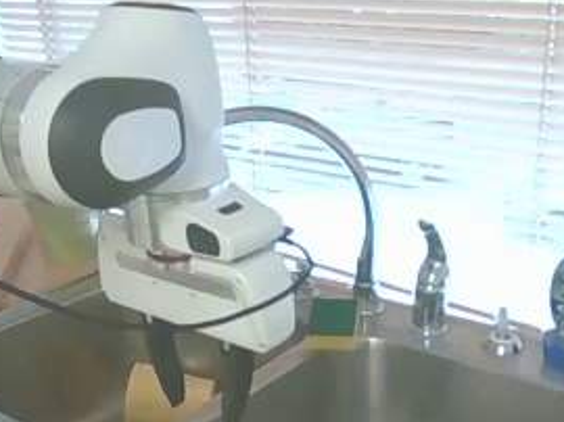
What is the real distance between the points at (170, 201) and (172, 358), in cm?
18.5
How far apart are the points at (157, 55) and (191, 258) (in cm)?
14.7
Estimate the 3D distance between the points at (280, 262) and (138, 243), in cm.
11.2
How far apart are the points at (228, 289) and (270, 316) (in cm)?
4.0
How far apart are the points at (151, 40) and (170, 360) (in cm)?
29.5
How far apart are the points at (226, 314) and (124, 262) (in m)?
0.126
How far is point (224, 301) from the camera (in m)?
0.641
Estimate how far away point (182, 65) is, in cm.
57.5
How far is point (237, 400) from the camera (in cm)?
69.8
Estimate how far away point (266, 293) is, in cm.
62.2
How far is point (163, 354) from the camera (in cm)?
73.7
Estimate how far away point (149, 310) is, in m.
0.710
